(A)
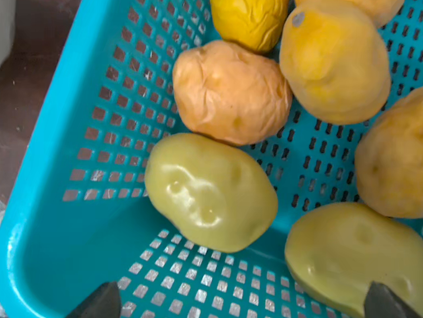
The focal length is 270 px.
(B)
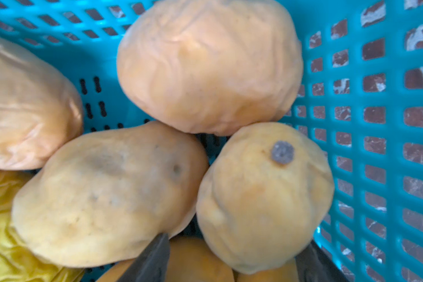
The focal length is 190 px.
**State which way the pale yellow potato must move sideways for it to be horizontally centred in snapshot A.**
Left.

